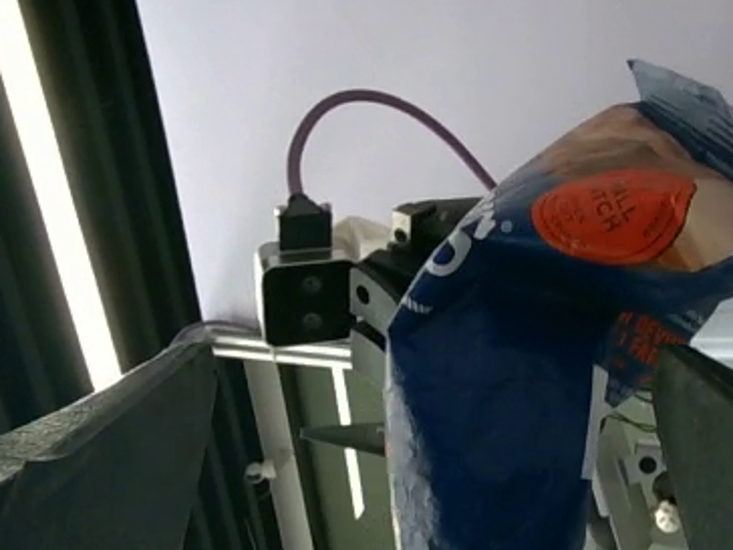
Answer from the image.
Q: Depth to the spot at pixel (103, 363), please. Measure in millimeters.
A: It's roughly 2520 mm from the lens.
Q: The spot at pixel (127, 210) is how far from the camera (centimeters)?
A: Close to 265.0 cm.
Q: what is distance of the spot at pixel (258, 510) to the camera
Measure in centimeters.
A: Around 324.8 cm.
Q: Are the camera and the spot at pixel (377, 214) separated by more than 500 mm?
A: Yes
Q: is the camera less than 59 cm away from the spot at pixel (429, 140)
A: No
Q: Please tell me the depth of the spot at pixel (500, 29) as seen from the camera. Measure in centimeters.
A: It's about 77.6 cm away.
